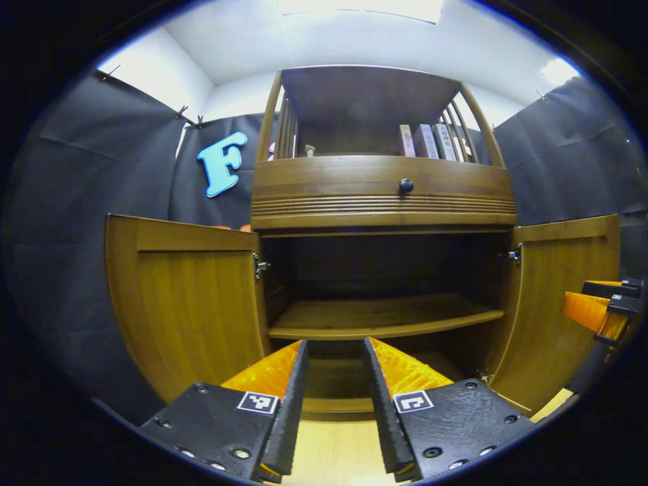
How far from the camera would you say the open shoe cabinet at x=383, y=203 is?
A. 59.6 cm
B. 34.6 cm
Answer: B. 34.6 cm
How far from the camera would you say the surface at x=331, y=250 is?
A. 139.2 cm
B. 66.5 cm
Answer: B. 66.5 cm
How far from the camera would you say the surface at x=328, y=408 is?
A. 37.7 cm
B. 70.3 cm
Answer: A. 37.7 cm
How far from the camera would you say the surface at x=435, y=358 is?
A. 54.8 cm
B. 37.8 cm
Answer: A. 54.8 cm
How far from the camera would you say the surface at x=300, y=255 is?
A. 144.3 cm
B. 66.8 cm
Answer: B. 66.8 cm
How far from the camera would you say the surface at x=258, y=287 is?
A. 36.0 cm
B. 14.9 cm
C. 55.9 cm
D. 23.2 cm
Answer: A. 36.0 cm
